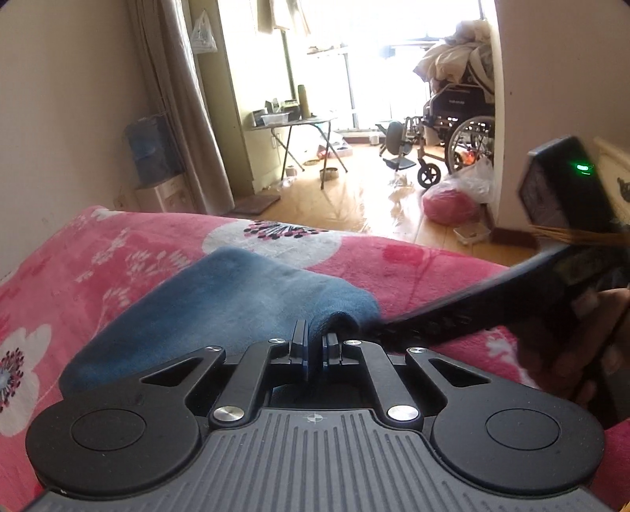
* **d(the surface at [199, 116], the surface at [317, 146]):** 4.2 feet.
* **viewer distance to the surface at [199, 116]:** 4.5 feet.
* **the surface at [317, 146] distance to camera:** 8.1 feet.
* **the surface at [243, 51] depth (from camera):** 5.1 feet.
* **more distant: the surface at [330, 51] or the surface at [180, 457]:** The surface at [330, 51].
